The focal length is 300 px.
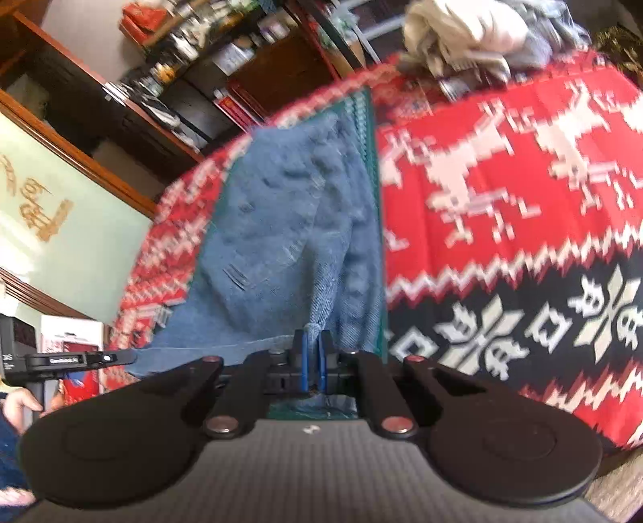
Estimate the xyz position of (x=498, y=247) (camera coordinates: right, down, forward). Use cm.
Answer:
(13.4, -1.3, 18.2)

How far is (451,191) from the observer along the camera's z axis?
0.227 meters

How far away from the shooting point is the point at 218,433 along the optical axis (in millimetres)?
50

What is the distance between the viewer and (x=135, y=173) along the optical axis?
2434mm

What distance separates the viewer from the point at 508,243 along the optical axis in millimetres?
178

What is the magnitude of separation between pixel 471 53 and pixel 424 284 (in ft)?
0.869

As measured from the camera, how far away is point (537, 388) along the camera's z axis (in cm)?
12.5

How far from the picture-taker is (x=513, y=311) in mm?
157

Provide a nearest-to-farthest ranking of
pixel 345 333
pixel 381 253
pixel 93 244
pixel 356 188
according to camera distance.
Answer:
pixel 345 333
pixel 381 253
pixel 356 188
pixel 93 244

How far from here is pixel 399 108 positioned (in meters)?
0.322

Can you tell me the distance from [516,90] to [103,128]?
285.1 centimetres

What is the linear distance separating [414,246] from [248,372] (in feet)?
0.611

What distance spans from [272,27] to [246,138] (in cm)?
106.6

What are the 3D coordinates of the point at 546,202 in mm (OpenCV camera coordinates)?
(176, -46, 167)

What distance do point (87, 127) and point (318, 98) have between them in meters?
2.679

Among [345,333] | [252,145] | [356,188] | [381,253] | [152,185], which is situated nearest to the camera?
[345,333]

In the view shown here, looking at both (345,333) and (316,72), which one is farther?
(316,72)

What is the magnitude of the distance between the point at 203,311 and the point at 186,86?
2.120m

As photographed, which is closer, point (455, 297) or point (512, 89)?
point (455, 297)

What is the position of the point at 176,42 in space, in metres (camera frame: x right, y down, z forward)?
(-0.740, -1.235, 1.199)

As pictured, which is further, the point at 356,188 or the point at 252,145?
the point at 252,145

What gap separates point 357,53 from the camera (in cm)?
117.4

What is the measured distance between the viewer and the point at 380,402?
61 mm
